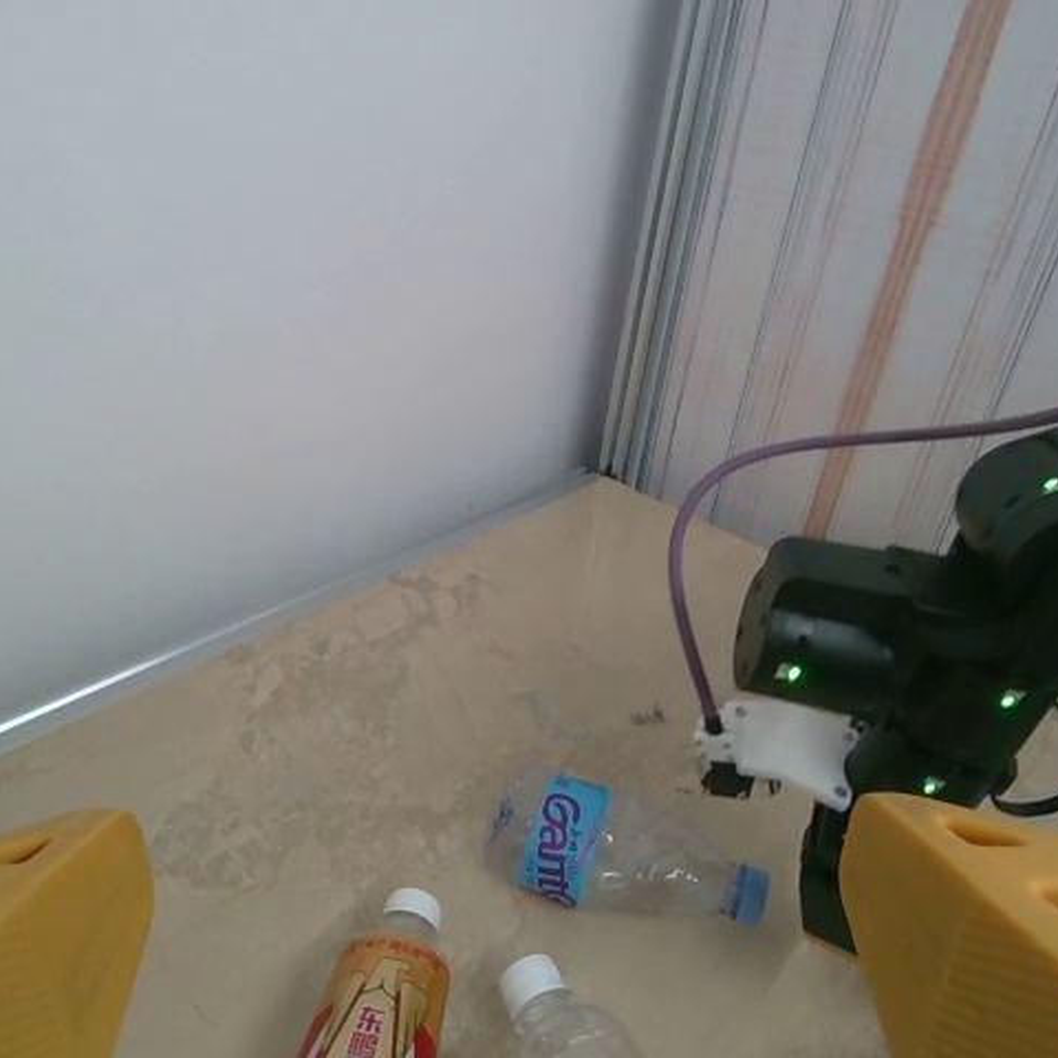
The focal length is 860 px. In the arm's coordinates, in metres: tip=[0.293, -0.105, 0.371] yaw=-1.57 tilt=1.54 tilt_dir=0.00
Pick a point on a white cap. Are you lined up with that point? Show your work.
White cap: at (536, 975)
Spot straight below the gripper: below the image
Gap right in the image ≈ 0.047 m
Gap up in the image ≈ 0.197 m
Image right, in the arm's axes = (cos(yaw), sin(yaw)) = (cos(-1.57), sin(-1.57)) = (0.001, -1.000)
Image up, in the arm's axes = (-sin(yaw), cos(yaw)) = (1.000, 0.001)
Move = gap right × image right + gap up × image up = 0.047 × (0.001, -1.000) + 0.197 × (1.000, 0.001) = (0.197, -0.047) m
New position = tip + move = (0.293, -0.105) + (0.197, -0.047) = (0.490, -0.152) m
Length of the move = √(0.197² + (-0.047)²) = 0.203 m
Lined up (within 0.02 m)? 0.203 ≥ 0.02, so no
